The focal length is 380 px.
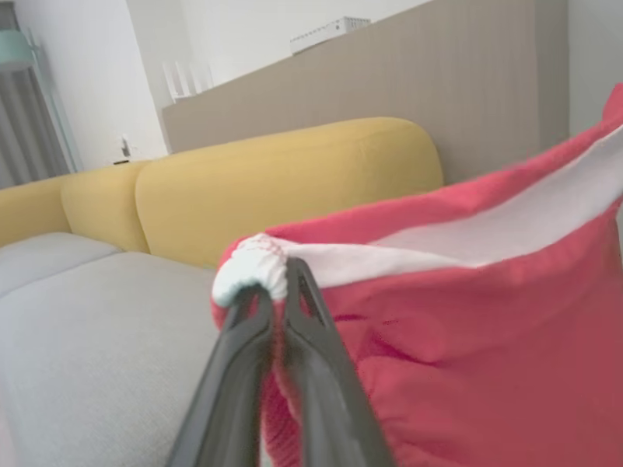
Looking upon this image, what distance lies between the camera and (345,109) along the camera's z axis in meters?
1.049

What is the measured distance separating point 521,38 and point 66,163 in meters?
3.410

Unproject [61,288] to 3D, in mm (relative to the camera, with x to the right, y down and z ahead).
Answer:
(-760, 169, 1087)

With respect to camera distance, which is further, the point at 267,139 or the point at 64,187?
the point at 64,187

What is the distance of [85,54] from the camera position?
6.774ft

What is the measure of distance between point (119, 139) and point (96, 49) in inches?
19.11

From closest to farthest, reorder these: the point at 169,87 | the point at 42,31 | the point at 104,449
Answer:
the point at 104,449
the point at 169,87
the point at 42,31

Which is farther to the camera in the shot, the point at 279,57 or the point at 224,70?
the point at 224,70

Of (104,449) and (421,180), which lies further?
(421,180)

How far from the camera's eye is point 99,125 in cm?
227.0

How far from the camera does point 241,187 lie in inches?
37.41

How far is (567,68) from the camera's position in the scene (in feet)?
2.901

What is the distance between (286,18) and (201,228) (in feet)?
2.881

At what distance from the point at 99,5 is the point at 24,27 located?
62.32 inches

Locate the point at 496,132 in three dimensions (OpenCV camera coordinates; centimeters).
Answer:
(38.2, -20.9, 81.8)

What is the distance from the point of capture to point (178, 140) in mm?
1712

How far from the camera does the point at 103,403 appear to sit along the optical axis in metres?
0.542

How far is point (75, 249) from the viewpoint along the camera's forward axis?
1611 mm

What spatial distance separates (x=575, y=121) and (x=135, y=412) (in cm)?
109.0

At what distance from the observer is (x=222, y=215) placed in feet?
3.436

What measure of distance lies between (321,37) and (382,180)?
535 mm

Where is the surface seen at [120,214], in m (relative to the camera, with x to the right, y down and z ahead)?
(-0.827, -0.085, 1.582)

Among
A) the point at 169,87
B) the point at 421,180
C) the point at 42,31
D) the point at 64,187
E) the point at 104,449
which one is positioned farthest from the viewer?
the point at 42,31
